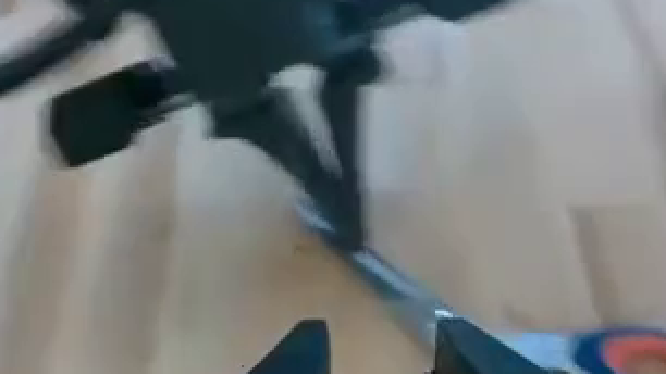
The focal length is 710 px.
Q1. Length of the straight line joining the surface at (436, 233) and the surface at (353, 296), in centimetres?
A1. Around 4.6 cm.

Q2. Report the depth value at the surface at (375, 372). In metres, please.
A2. About 0.269 m.

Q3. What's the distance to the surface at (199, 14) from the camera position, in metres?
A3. Close to 0.226 m.

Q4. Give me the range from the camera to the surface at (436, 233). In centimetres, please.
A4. The depth is 30.5 cm.

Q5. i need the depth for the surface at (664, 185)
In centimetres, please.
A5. 30.7 cm.

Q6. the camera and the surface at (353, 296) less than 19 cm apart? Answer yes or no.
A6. no

